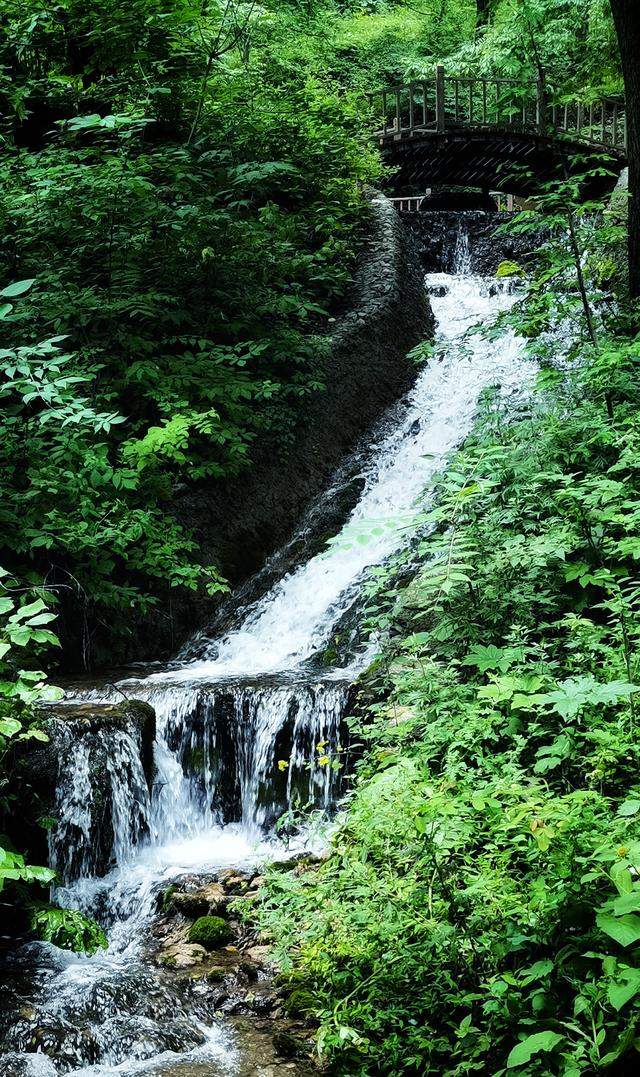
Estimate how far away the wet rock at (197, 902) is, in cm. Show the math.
Endpoints: (167, 906), (227, 899)
Physical size ≈ 36.7 cm
Size in pixels = √((227 - 167)² + (906 - 899)²) = 60 px
Focal length ≈ 880 px
Depth = focal length · physical size / size in pixels = 880 · 36.7 / 60 = 538.3 cm
